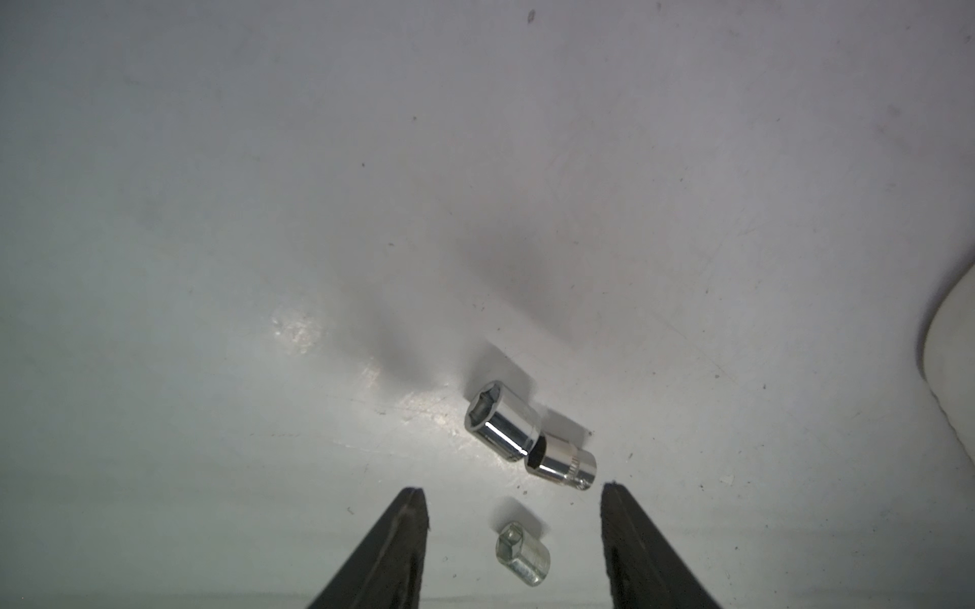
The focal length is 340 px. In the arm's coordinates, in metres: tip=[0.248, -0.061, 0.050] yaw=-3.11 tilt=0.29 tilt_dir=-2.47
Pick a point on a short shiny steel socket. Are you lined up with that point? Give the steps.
Short shiny steel socket: pixel (502, 419)
Spot straight below the gripper: (483, 440)
Gap right in the picture ≈ 0.007 m
Gap up in the picture ≈ 0.007 m
Picture right, in the arm's axes = (cos(yaw), sin(yaw)) = (cos(-3.11), sin(-3.11)) = (-1.000, -0.032)
Picture up, in the arm's axes = (-sin(yaw), cos(yaw)) = (0.032, -1.000)
Move = gap right × picture right + gap up × picture up = 0.007 × (-1.000, -0.032) + 0.007 × (0.032, -1.000) = (-0.007, -0.007) m
Goal = tip + move = (0.248, -0.061) + (-0.007, -0.007) = (0.241, -0.068) m
Distance to move = √((-0.007)² + (-0.007)²) = 0.010 m
Lined up (within 0.02 m)? 0.010 < 0.02, so yes
